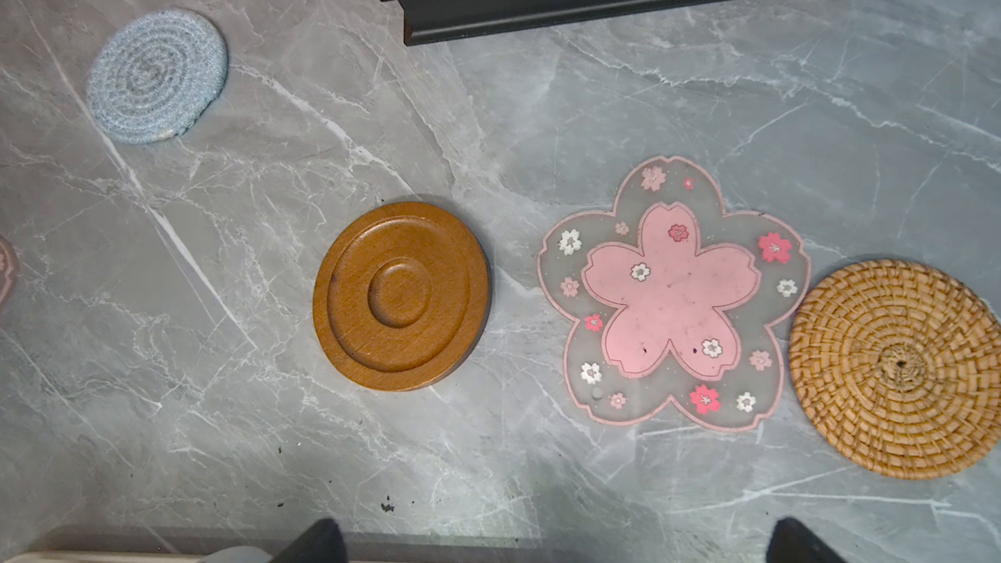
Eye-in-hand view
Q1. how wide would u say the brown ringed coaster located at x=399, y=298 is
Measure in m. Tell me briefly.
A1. Something like 0.109 metres.

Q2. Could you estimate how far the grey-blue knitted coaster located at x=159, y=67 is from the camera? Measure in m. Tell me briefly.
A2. I'd say 0.321 metres.

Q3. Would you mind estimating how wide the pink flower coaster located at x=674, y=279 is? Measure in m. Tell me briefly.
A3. It measures about 0.149 metres.

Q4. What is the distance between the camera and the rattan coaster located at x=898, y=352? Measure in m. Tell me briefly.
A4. It's 0.230 metres away.

